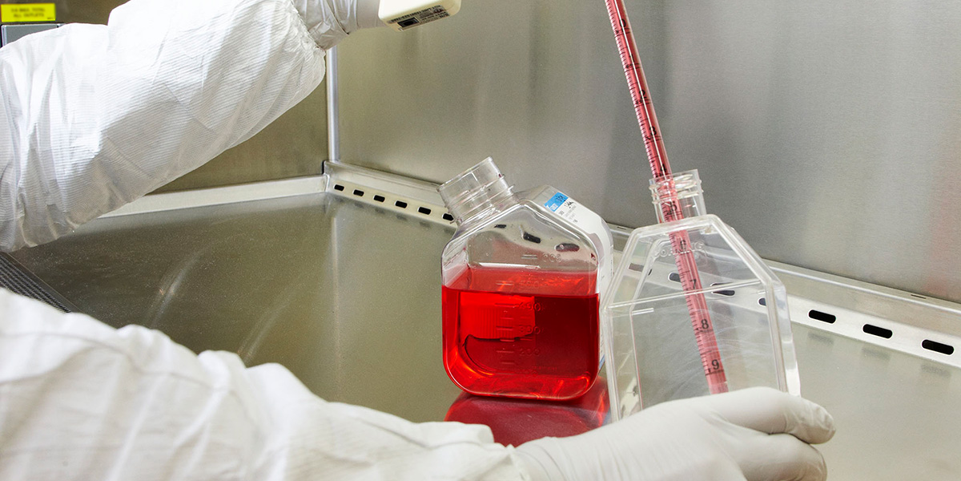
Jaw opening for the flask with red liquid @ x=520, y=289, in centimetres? 9.3 cm
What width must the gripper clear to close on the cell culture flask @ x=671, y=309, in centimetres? 9.8 cm
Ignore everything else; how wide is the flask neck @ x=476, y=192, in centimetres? 3.7 cm
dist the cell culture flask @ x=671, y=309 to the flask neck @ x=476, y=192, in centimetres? 12.4 cm
